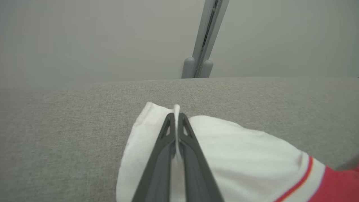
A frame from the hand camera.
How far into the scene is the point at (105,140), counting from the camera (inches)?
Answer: around 4.9 inches
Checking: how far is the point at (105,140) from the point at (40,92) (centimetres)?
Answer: around 11.8 centimetres
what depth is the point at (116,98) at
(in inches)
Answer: around 6.8 inches
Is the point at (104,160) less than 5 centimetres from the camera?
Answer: no
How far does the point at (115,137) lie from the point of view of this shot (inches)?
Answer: around 5.1 inches
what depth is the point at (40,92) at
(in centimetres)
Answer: around 16.3 centimetres
